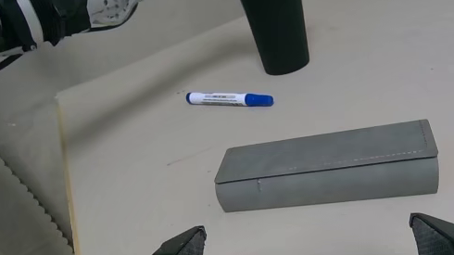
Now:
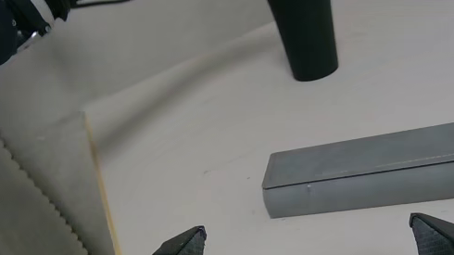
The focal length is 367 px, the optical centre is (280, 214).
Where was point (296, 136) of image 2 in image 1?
[259, 132]
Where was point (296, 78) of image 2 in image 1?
[267, 72]
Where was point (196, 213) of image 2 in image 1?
[155, 206]
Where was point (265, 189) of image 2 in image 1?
[217, 184]
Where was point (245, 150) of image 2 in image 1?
[209, 144]
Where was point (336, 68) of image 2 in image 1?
[307, 63]
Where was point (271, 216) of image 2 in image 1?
[225, 210]
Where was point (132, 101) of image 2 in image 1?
[106, 91]
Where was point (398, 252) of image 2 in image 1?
[340, 248]
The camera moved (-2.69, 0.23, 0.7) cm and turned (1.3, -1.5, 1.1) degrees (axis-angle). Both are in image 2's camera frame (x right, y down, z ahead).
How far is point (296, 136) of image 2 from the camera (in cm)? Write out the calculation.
Same point in image 1: (259, 132)
Lens distortion: small
With the camera's turn undone = (259, 132) rotated by (-1.3, 1.5, -1.1) degrees = (267, 141)
Shift in x = 267 − 296 = -29 px
Pixels from centre = 267 − 280 = -13 px
Depth = (focal length × move right − pixels from centre × move ahead) ÷ shift = (367 × (-2.69) − (-13) × 0.7) ÷ (-29) = (-987.23 − (-9.1)) ÷ (-29) = -978.13 ÷ (-29) = 33.7 cm
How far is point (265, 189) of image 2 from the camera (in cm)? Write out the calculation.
Same point in image 1: (217, 184)
Lens distortion: small
With the camera's turn undone = (217, 184) rotated by (-1.3, 1.5, -1.1) degrees = (226, 194)
Shift in x = 226 − 265 = -39 px
Pixels from centre = 226 − 280 = -54 px
Depth = (focal length × move right − pixels from centre × move ahead) ÷ shift = (367 × (-2.69) − (-54) × 0.7) ÷ (-39) = (-987.23 − (-37.8)) ÷ (-39) = -949.43 ÷ (-39) = 24.3 cm
